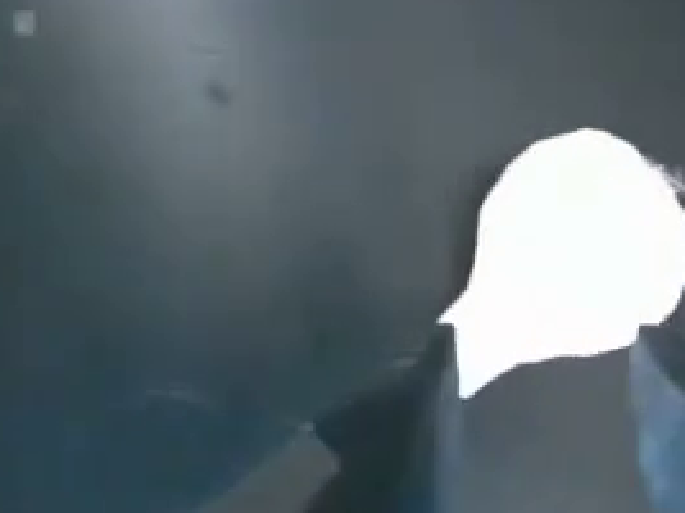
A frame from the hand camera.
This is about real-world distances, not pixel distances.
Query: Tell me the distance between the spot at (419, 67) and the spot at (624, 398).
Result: 9.2 cm.
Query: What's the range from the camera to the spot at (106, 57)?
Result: 18.7 cm.
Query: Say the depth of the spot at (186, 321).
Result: 18.5 cm.
